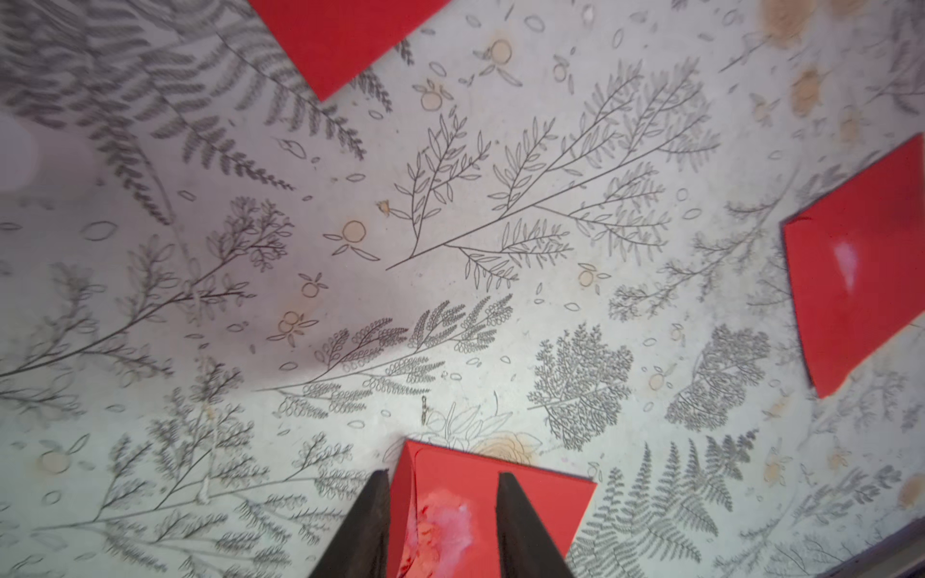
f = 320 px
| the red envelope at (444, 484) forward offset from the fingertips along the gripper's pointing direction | 3.8 cm. |
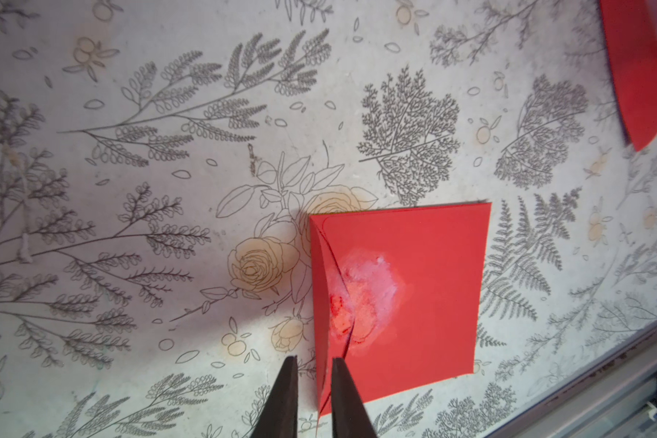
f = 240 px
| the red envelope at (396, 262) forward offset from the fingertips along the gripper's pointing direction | 4.9 cm. |
